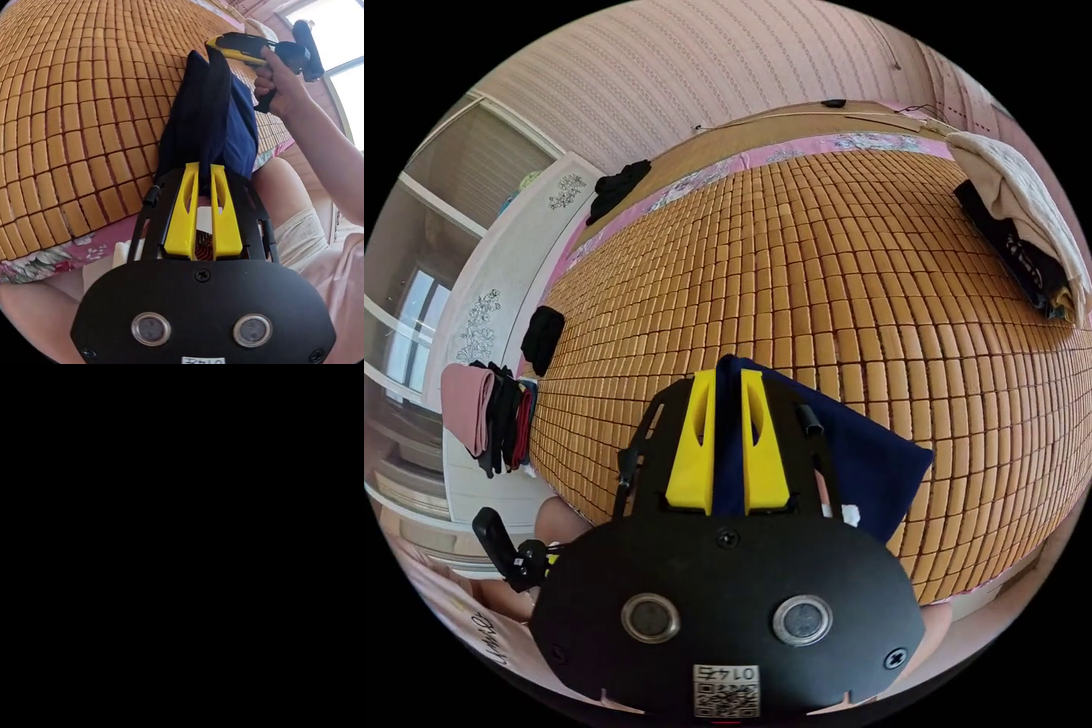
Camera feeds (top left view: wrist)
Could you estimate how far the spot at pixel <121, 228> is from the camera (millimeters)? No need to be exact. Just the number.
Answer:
185
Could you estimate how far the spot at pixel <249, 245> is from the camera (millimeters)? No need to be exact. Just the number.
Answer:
62
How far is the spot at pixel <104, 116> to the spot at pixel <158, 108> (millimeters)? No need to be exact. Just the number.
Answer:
91
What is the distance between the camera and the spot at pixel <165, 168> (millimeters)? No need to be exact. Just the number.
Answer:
203
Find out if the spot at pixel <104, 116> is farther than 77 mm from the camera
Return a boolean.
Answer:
True
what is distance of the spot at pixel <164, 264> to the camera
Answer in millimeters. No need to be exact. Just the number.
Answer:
56
